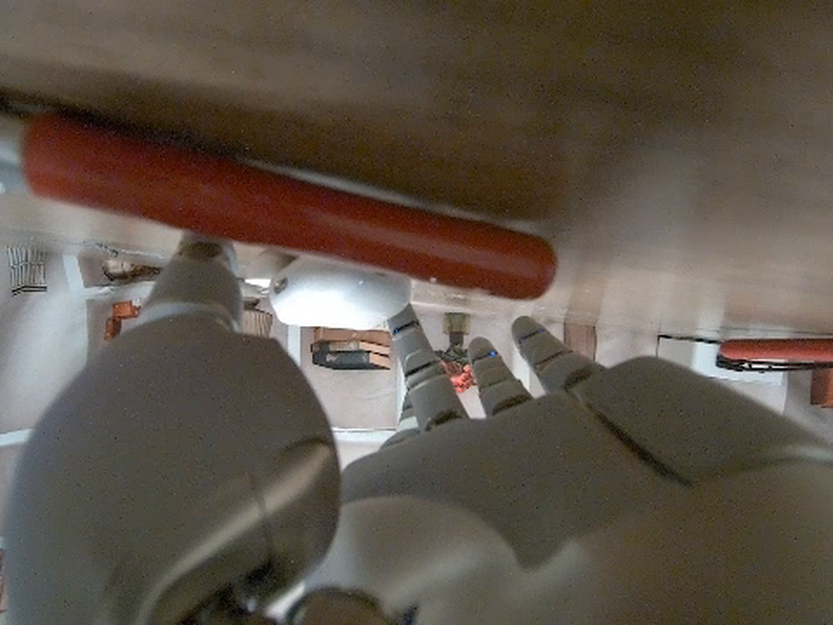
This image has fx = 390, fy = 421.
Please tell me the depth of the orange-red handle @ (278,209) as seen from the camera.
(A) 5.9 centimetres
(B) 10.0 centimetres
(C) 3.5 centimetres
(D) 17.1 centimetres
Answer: (A) 5.9 centimetres
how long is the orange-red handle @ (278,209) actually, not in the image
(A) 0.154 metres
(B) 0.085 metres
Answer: (B) 0.085 metres
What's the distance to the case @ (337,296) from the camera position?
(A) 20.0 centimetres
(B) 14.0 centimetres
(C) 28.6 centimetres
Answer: (B) 14.0 centimetres
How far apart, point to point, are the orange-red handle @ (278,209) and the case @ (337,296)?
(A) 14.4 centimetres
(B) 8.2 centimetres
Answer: (B) 8.2 centimetres
